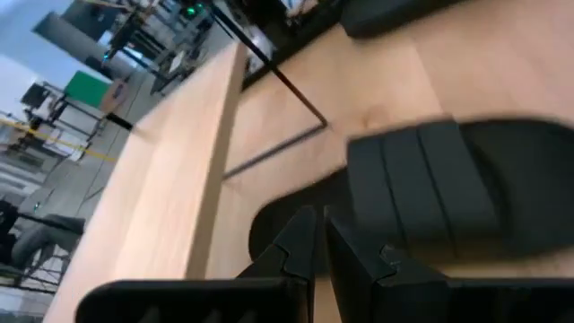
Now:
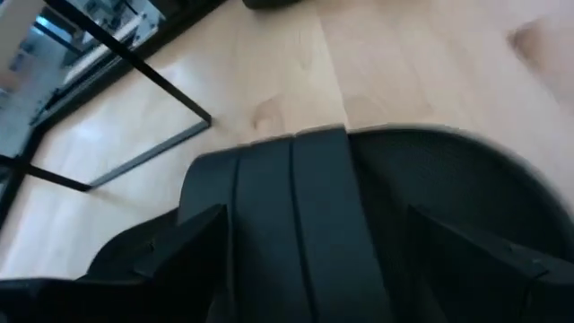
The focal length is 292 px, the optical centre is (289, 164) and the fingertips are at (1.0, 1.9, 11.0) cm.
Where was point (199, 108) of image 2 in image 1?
[318, 112]
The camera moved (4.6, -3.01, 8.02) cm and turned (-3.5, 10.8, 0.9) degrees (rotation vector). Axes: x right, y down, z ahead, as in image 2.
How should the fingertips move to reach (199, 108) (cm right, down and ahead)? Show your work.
Match in image 1: (318, 112)
Lens distortion: small
Corrected for the turn = (318, 112) rotated by (3.5, -10.8, -0.9) degrees = (262, 93)
Disparity in x = 262 - 199 = 63 px
Pixels from centre = 262 - 289 = -27 px
Depth = (focal length * move right - pixels from centre * move ahead) / disparity = (292 * 4.6 - (-27) * 8.02) / 63 = (1343.2 - (-216.54)) / 63 = 1559.74 / 63 = 24.8 cm
Right of the camera = (x - centre x) * depth / focal length = (199 - 289) * 24.8 / 292 = -7.6 cm
Down from the camera = (y - centre y) * depth / focal length = (108 - 164) * 24.8 / 292 = -4.8 cm
Offset = (right, down, depth) - fingertips = (-7.6, -4.8, 24.8) - (1.0, 1.9, 11.0) = (-8.6, -6.7, 13.8) cm
Between the fingers? no
